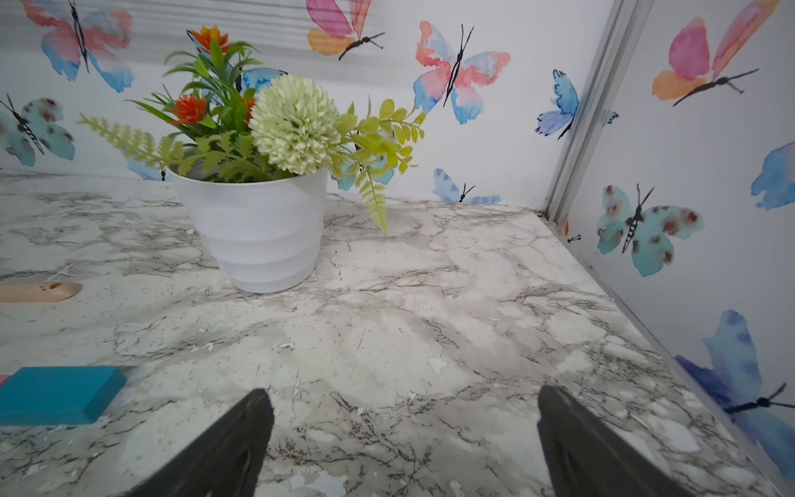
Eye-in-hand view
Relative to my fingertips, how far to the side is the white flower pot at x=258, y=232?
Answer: 0.117 m left.
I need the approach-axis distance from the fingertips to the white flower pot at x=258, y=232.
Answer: 0.144 m.
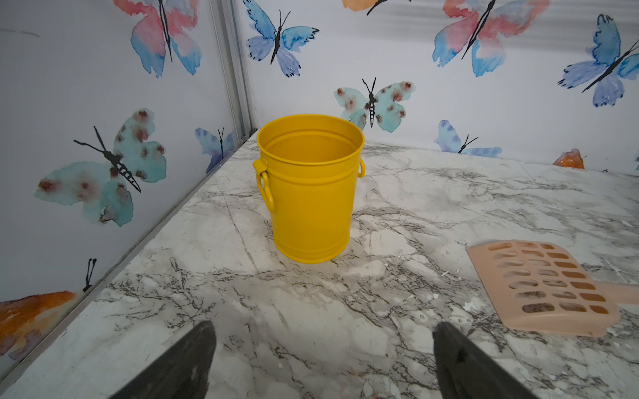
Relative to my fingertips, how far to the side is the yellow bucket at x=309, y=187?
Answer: 0.010 m left.
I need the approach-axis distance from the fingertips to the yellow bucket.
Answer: 0.105 m.
